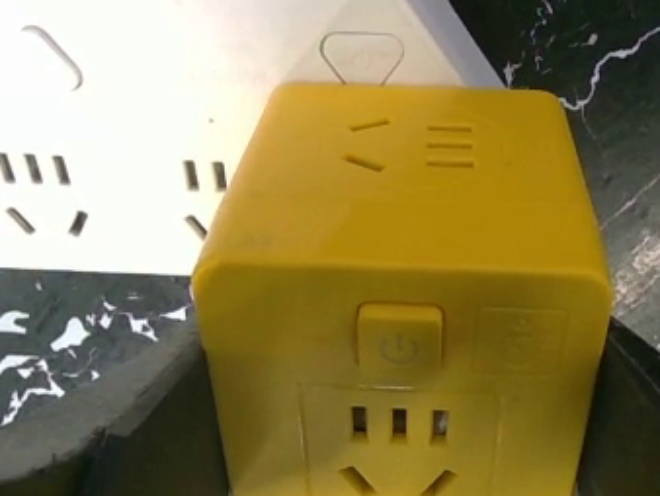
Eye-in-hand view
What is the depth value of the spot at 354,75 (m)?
0.148 metres
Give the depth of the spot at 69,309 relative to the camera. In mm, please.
233 millimetres
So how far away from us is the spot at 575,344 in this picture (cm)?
10.7 centimetres
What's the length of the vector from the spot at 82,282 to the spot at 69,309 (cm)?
1.1 centimetres
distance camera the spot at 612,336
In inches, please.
4.5 inches
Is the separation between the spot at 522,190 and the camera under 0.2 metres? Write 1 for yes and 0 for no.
1
